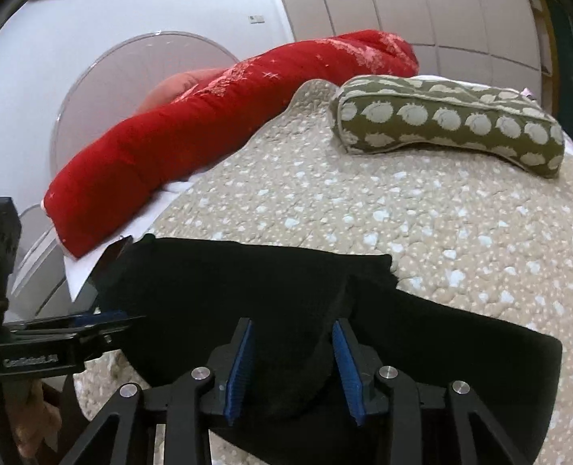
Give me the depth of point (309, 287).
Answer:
168 millimetres
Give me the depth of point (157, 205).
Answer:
436 millimetres
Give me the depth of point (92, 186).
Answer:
347 millimetres
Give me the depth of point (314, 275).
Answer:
176 millimetres
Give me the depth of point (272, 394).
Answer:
120 millimetres
